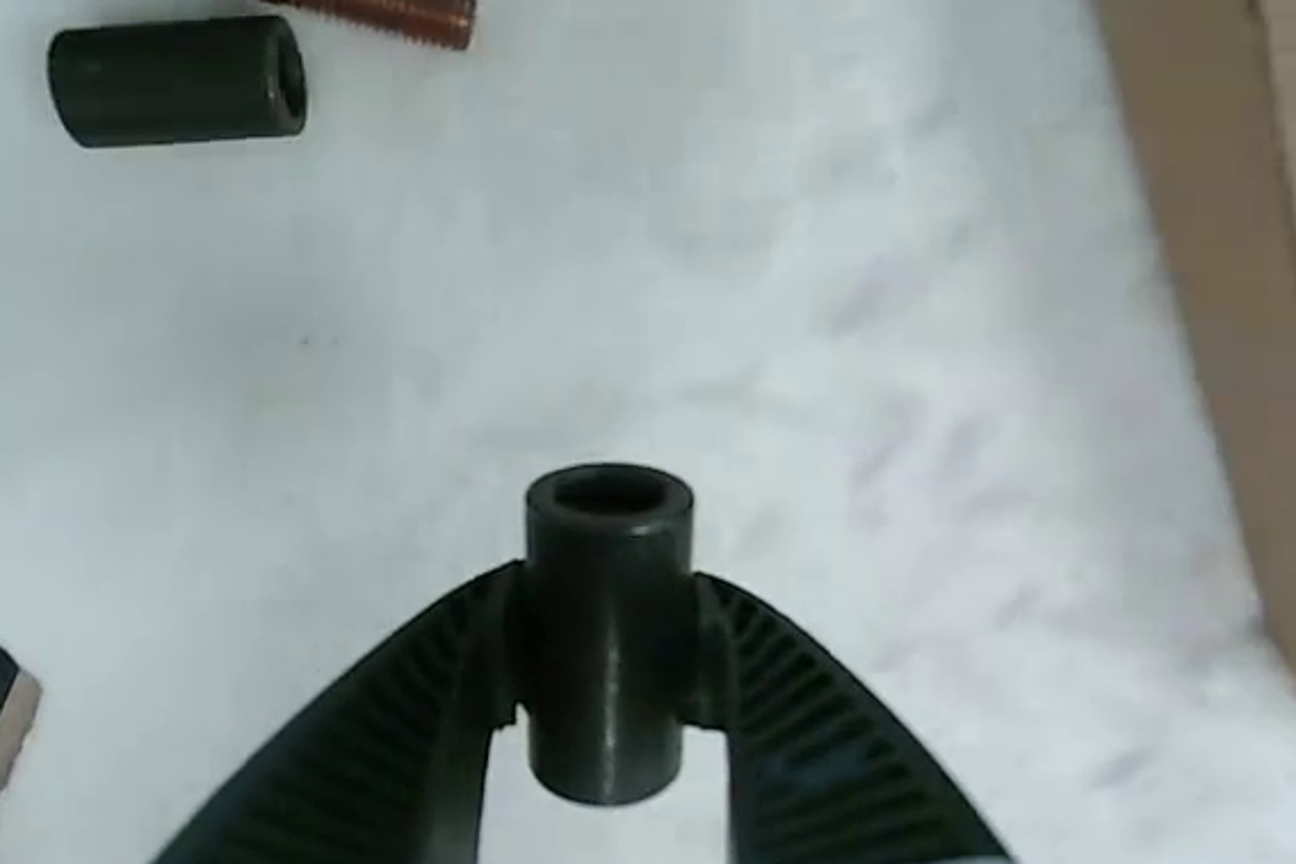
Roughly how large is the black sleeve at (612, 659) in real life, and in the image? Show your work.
True span ≈ 4.2 cm
Endpoints: (611, 806), (614, 464)
Span in pixels = √((614 - 611)² + (806 - 464)²) = 342 px
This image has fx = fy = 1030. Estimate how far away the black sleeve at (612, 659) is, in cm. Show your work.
Distance = focal length · true span / span in pixels = 1030 · 4.2 / 342 = 12.6 cm
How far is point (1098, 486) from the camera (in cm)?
18.9
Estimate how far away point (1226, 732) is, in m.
0.20
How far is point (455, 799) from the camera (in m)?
0.10
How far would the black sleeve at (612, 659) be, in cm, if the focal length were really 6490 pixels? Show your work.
Distance = focal length · true span / span in pixels = 6490 · 4.2 / 342 = 79.7 cm
